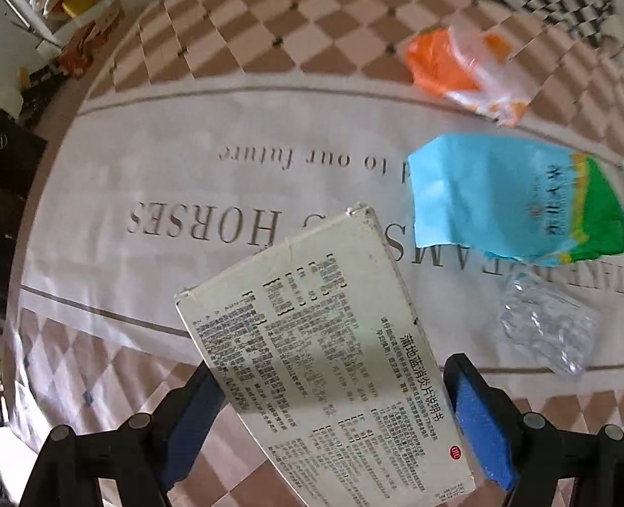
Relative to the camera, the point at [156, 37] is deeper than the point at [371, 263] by 22 centimeters.
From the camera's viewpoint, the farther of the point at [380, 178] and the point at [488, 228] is the point at [380, 178].
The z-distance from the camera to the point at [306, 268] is 10 centimeters.
